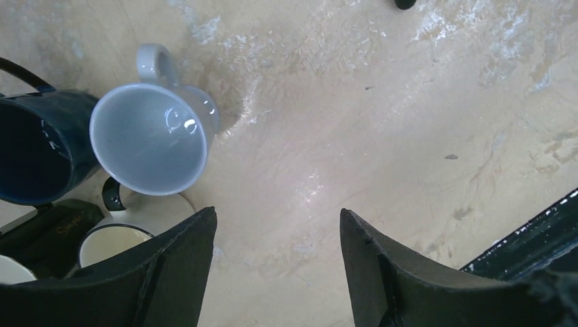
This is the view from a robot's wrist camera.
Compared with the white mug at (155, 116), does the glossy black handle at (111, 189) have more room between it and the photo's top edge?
Yes.
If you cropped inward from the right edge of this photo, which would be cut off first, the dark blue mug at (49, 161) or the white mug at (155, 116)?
The white mug.
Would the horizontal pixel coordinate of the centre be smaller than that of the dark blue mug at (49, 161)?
No.
